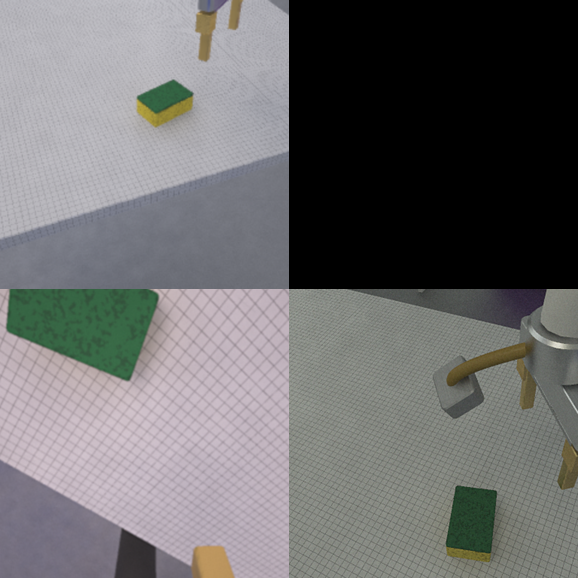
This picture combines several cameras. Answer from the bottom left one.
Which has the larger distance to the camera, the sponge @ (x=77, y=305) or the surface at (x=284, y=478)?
surface at (x=284, y=478)
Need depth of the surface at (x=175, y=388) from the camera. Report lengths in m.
0.245
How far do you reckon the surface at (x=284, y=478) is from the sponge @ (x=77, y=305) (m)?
0.271
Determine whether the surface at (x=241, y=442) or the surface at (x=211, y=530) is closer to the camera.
surface at (x=241, y=442)
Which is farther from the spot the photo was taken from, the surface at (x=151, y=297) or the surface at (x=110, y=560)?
surface at (x=110, y=560)
